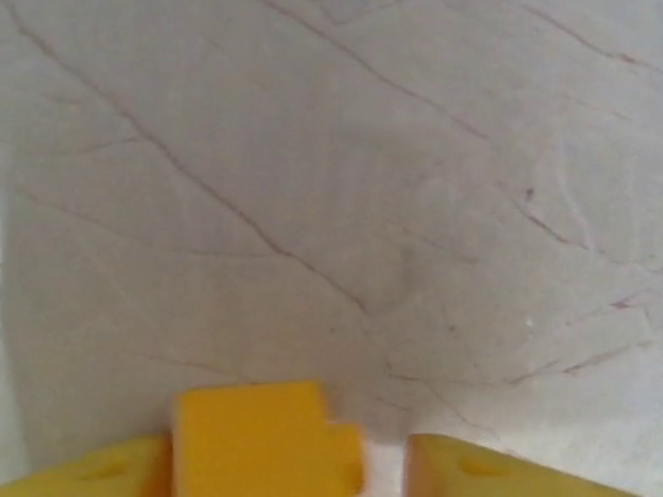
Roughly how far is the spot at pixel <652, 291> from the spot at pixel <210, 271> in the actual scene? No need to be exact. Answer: 6 centimetres
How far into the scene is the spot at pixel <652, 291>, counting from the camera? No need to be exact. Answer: 10 centimetres
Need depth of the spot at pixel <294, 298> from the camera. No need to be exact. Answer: 9 centimetres
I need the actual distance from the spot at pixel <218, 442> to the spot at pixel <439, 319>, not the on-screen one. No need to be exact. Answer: 3 centimetres
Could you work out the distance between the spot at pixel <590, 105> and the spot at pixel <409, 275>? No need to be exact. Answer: 3 centimetres
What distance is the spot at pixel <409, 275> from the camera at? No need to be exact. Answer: 9 centimetres
